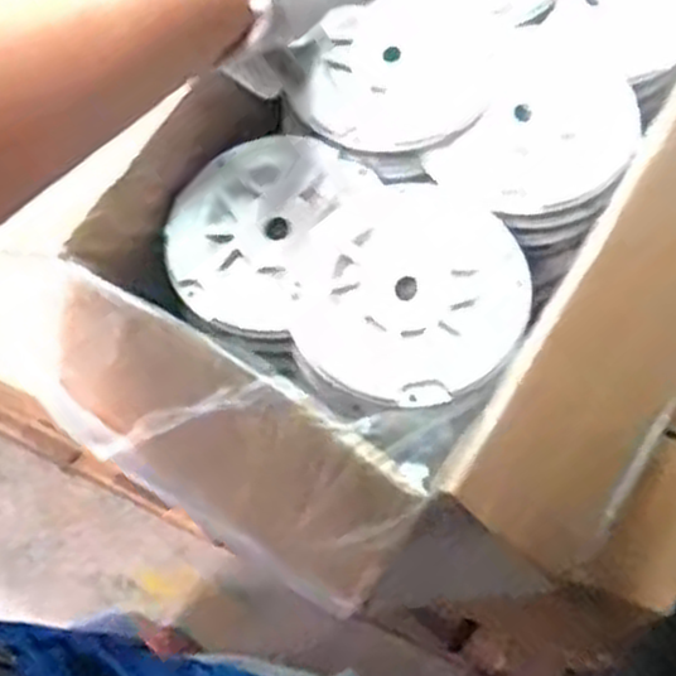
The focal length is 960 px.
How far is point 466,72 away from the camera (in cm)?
62.4

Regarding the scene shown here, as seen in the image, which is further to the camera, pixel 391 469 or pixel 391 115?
pixel 391 115

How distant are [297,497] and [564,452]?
0.151 metres

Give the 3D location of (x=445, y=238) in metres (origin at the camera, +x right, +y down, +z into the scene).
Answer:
(0.064, -0.059, 0.571)

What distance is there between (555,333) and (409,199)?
0.434 feet

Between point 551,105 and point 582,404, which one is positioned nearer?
point 582,404

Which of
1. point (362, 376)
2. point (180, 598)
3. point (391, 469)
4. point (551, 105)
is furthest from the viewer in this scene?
point (180, 598)

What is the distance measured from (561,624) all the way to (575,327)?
62.6 centimetres

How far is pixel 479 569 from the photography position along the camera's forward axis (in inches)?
21.59

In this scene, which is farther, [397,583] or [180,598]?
[180,598]

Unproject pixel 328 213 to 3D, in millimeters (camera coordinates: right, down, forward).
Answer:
(-6, -76, 588)

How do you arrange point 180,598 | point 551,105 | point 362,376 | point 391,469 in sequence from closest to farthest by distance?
point 391,469 → point 362,376 → point 551,105 → point 180,598

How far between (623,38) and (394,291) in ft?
0.809

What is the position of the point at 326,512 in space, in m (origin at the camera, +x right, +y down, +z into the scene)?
(-0.006, 0.096, 0.524)

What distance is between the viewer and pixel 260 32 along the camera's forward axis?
0.489 metres

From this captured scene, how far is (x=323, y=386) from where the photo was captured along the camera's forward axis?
22.22 inches

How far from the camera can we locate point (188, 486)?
566mm

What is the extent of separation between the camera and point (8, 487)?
4.406 ft

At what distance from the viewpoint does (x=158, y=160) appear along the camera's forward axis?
0.589 m

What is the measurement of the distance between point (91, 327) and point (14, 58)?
18.8 centimetres

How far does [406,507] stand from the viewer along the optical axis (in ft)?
1.617

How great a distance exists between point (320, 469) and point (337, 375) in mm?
64

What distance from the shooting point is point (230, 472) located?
21.65 inches
